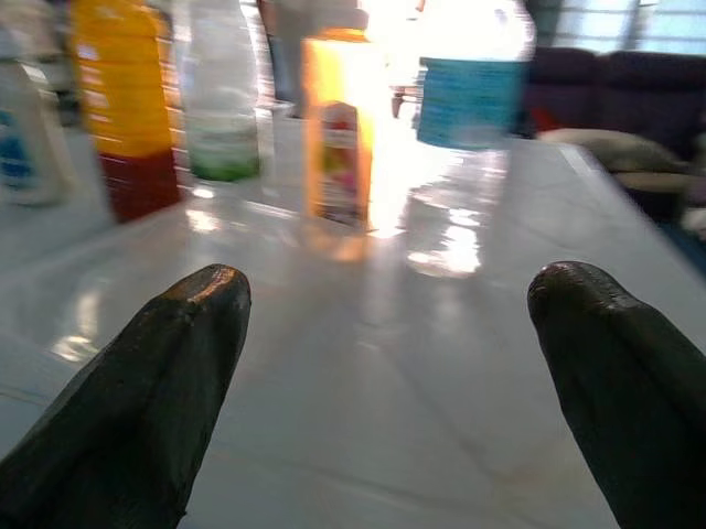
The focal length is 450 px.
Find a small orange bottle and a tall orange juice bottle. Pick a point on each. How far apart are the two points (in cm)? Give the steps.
Small orange bottle: pixel (340, 128), depth ≈ 30.0 cm
Tall orange juice bottle: pixel (128, 99), depth ≈ 34.2 cm
Gap in the image plane ≈ 16.8 cm
Depth gap = 34.2 - 30.0 = 4.2 cm
Total distance = sqrt(gap in the image plane^2 + depth gap^2) = sqrt(16.8^2 + 4.2^2) = 17.3 cm
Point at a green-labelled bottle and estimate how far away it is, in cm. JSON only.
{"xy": [220, 106], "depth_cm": 31.8}
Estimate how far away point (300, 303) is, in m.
0.271
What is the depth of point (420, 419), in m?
0.192
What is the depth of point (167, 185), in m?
0.382
